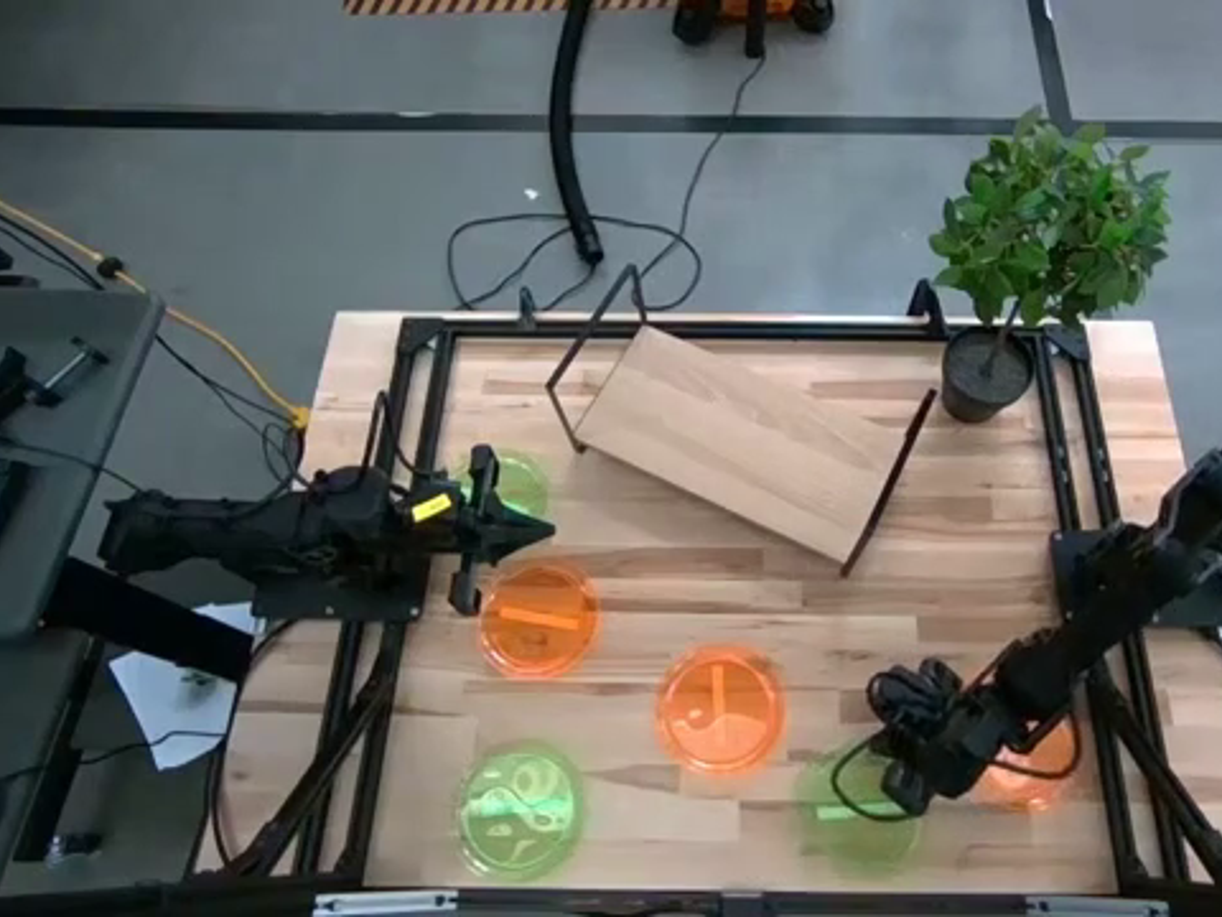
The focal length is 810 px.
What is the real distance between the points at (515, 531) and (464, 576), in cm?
7.3
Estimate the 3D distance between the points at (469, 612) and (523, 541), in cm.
9.2
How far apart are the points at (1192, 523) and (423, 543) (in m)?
0.752
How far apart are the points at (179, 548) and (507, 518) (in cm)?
38.7
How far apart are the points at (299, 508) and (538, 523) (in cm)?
25.2
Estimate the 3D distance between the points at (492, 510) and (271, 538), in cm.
23.1
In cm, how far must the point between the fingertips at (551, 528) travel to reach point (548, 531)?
0.7
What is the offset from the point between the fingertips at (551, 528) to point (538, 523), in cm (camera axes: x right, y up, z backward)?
-1.3, 0.6, 0.6
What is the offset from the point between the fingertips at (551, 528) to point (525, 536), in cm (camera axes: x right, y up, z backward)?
-2.4, -0.7, 1.4
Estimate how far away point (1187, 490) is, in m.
0.687
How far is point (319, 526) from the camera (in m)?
0.853
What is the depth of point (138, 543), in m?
0.881
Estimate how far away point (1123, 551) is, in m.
0.878
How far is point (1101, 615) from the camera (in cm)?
70.9
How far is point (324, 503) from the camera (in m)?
0.785
